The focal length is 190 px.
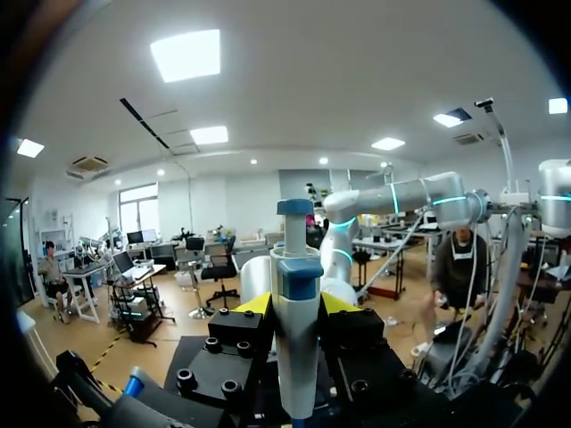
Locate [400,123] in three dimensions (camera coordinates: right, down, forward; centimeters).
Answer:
(188.2, -178.8, 266.2)

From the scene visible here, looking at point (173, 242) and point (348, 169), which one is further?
point (348, 169)

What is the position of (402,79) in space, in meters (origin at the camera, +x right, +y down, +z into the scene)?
(1.250, -1.664, 1.444)

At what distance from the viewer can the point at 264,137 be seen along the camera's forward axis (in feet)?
10.673

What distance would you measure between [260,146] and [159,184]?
3.356 m

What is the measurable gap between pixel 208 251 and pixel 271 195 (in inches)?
99.76

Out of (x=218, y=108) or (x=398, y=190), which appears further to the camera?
(x=218, y=108)

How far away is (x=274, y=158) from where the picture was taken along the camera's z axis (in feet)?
14.174

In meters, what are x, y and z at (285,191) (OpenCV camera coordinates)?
(-0.283, -0.940, 5.495)

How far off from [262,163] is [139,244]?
4288 mm

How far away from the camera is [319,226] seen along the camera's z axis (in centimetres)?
506.8

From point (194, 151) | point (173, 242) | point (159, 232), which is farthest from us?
point (159, 232)

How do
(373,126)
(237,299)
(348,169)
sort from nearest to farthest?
(237,299)
(373,126)
(348,169)

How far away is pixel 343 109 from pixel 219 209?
4005 mm

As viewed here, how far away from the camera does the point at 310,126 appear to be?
9.595 feet

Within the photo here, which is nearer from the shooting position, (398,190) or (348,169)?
(398,190)

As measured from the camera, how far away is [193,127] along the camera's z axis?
7.445 ft

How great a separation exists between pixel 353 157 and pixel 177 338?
17.339 ft

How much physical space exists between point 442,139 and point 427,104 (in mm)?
1899

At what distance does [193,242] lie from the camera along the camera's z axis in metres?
2.272

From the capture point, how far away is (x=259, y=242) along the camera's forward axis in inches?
144.88

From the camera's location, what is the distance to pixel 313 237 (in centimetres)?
492.0

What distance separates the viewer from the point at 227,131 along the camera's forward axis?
262.0cm
